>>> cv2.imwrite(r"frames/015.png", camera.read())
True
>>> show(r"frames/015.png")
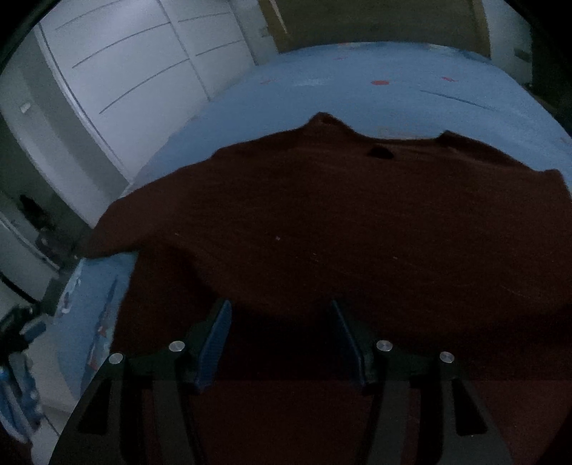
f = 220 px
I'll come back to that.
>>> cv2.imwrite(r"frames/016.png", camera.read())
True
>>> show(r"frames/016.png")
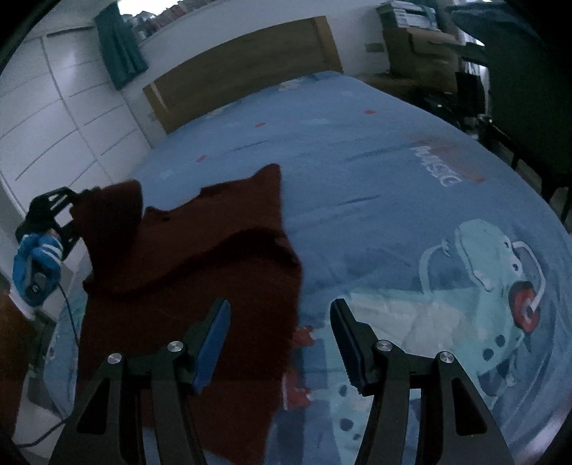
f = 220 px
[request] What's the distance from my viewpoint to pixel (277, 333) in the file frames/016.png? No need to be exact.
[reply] I'd estimate 201 mm.
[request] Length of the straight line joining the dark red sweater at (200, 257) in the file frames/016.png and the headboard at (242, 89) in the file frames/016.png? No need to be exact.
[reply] Around 1613 mm.
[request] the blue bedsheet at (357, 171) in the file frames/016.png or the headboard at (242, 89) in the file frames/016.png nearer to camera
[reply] Should be the blue bedsheet.
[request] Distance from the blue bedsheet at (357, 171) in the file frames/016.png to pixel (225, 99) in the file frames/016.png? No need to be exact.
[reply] About 1561 mm, straight-line.
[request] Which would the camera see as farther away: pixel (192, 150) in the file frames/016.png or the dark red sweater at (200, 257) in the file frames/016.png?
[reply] Looks like pixel (192, 150) in the file frames/016.png.
